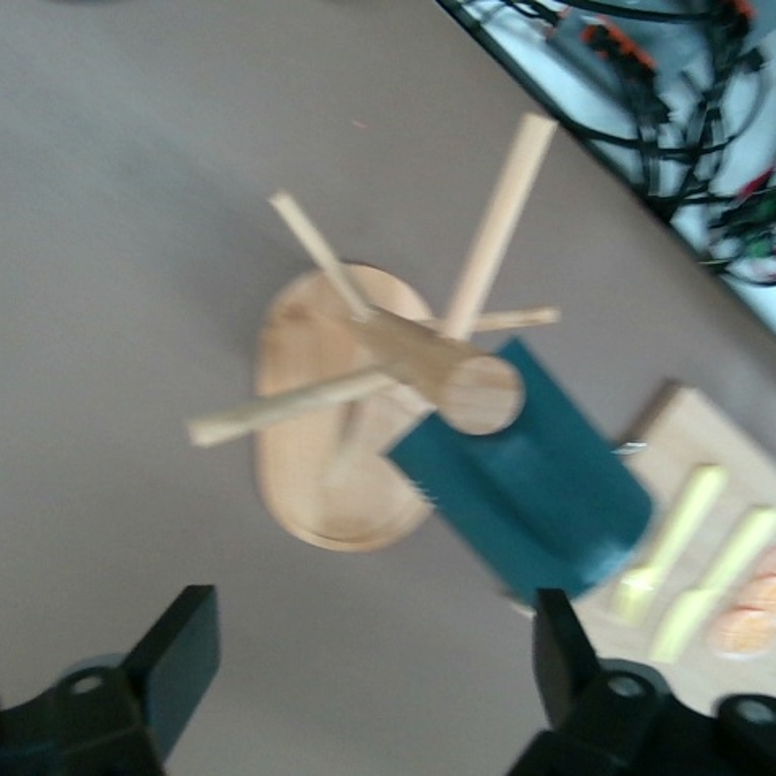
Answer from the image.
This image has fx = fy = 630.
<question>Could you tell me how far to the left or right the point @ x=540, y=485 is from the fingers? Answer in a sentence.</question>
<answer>The left-right offset of the point @ x=540, y=485 with respect to the end effector is 53 mm to the right.</answer>
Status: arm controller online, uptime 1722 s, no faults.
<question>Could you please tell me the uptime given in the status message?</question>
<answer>1722 s</answer>
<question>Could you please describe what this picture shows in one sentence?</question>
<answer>A slightly blurry view from above shows a wooden stand with several pegs, a teal item beside it, a pale board with yellow-green utensils, and a bundle of cables in the corner, with black gripper fingers at the bottom.</answer>
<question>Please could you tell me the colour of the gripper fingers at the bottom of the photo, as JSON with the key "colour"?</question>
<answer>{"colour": "black"}</answer>
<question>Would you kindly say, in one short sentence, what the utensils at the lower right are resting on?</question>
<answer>The utensils are resting on a pale, flat board.</answer>
